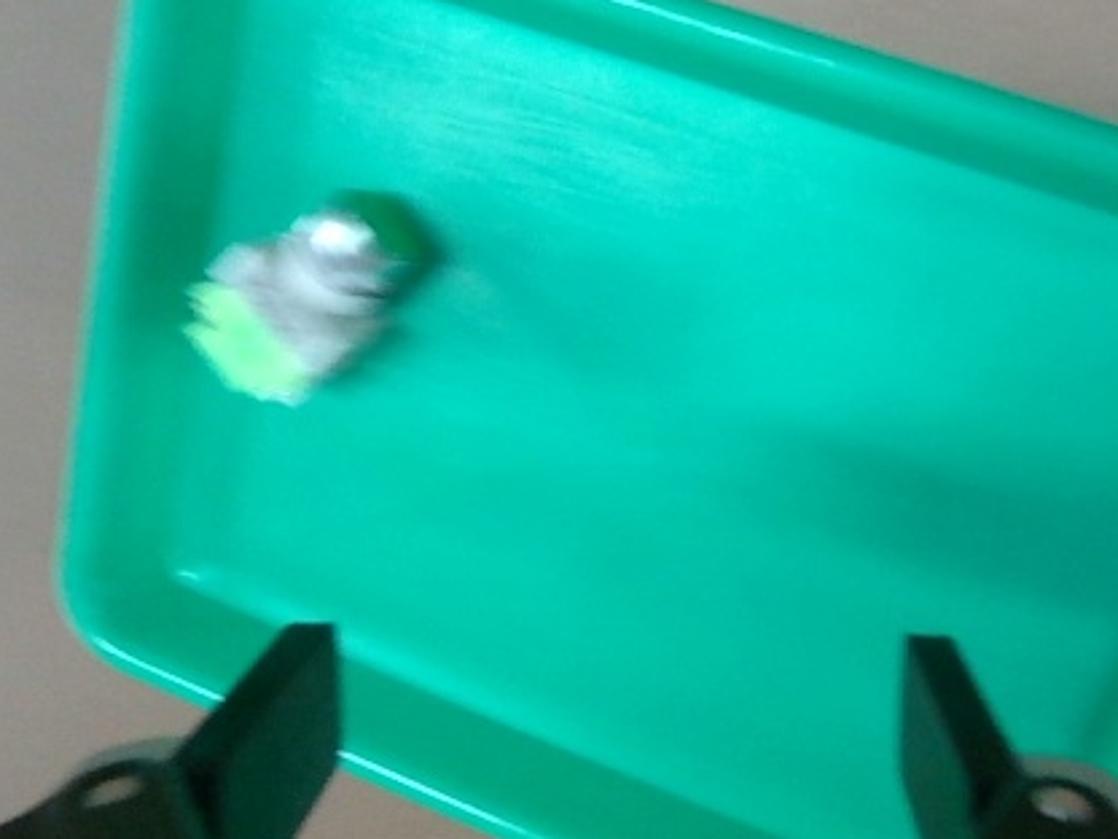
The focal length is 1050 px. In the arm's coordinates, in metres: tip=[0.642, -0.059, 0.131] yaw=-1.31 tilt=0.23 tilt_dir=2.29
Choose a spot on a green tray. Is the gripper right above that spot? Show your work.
Green tray: at (708, 458)
Going straight down, the gripper lands at: (746, 439)
Gap right in the picture ≈ -0.011 m
Gap up in the picture ≈ -0.006 m
Picture right, in the arm's axes = (cos(yaw), sin(yaw)) = (cos(-1.31), sin(-1.31)) = (0.258, -0.966)
Picture up, in the arm's axes = (-sin(yaw), cos(yaw)) = (0.966, 0.258)
Move = gap right * picture right + gap up * picture up = -0.011 * (0.258, -0.966) + (-0.006) * (0.966, 0.258) = (-0.009, 0.009) m
Goal = tip + move = (0.642, -0.059) + (-0.009, 0.009) = (0.633, -0.050) m
Distance to move = sqrt((-0.009)^2 + 0.009^2) = 0.013 m
Lined up (within 0.02 m)? 0.013 < 0.02, so yes
